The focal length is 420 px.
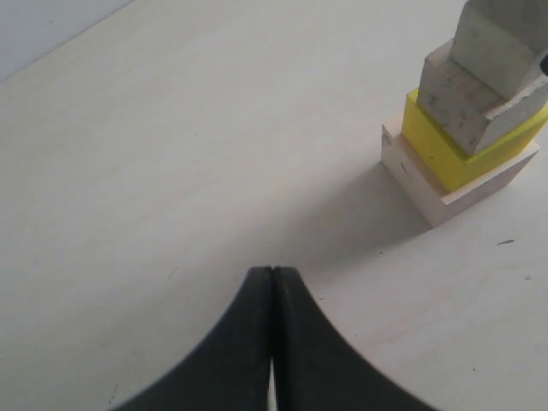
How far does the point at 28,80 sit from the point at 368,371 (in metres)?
0.62

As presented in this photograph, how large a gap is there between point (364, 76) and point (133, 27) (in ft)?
1.01

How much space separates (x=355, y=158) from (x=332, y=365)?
0.36 m

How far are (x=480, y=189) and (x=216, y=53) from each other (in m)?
0.33

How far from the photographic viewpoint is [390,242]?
386mm

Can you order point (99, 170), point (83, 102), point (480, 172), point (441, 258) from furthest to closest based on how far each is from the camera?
point (83, 102) > point (99, 170) > point (441, 258) > point (480, 172)

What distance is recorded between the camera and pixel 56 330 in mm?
434

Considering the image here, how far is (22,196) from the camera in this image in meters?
0.50

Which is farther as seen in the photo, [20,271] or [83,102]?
[83,102]

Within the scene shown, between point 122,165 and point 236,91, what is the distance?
0.16 m

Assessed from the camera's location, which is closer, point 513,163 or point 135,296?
point 513,163

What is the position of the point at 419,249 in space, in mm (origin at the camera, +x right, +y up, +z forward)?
(131, -56, 379)

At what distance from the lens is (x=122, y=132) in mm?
499

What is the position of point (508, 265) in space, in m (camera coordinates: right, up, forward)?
(0.198, -0.066, 0.359)

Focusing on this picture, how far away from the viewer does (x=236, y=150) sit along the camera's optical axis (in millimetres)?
456

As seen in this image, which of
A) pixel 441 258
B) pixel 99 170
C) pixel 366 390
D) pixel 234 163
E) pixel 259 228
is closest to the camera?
pixel 366 390

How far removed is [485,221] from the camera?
0.37m

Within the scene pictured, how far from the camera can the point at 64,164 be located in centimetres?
50.3

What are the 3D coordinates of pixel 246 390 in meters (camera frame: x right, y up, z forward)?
(-0.004, -0.030, 0.063)

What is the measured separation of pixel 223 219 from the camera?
1.417ft

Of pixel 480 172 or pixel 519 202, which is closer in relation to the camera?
pixel 480 172

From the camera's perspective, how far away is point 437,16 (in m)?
0.45

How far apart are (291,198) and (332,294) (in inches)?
3.97
